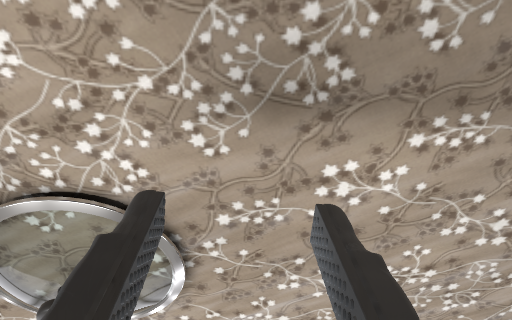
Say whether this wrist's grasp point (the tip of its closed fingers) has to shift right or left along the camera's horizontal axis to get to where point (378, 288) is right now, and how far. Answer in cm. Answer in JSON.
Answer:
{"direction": "right", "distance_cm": 3.9}

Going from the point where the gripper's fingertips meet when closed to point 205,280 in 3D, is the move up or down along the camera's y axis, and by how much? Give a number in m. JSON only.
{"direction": "down", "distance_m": 0.091}

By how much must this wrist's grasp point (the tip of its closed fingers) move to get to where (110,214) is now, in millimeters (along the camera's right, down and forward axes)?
(-102, 18, 144)

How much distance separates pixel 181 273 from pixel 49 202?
12.6cm

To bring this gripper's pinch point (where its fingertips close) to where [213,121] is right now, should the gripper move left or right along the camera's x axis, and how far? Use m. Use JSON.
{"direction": "left", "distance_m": 0.021}

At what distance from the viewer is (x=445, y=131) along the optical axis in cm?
28.5

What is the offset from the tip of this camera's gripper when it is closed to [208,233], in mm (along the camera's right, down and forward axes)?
(-33, 38, 179)

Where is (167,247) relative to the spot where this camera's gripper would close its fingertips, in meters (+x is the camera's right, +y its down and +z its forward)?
(-0.065, 0.049, 0.172)

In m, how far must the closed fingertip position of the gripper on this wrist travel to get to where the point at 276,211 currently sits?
0.169

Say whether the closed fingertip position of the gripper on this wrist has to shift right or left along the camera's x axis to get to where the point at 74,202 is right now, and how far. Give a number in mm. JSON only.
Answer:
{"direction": "left", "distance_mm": 125}

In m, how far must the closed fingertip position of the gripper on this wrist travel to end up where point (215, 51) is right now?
0.114

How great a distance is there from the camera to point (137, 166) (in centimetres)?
29.7

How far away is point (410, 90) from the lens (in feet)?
0.861

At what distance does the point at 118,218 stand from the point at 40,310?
0.302 feet

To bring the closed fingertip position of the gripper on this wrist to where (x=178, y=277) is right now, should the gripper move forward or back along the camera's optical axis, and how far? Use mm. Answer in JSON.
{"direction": "forward", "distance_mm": 200}

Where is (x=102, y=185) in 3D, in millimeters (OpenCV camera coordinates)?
(-113, 19, 308)

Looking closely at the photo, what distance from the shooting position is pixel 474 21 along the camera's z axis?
0.234 metres

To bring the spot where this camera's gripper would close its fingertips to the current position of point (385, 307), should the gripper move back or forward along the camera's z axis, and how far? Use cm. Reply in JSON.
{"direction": "back", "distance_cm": 6.3}

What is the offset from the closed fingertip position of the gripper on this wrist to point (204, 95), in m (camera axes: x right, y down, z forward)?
(-0.026, -0.063, 0.093)
